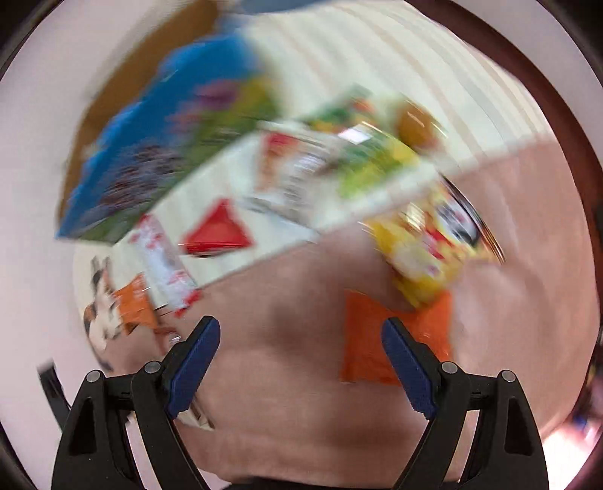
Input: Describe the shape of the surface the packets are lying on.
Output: The surface has a rounded, curved edge.
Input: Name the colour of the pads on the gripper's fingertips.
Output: The fingertip pads are dark blue.
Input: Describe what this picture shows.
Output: A two-fingered gripper is held over a round table scattered with small colourful packets, with an open box at the back.
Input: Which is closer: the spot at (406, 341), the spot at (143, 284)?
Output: The spot at (406, 341)
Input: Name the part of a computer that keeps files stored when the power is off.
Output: The hard drive or SSD
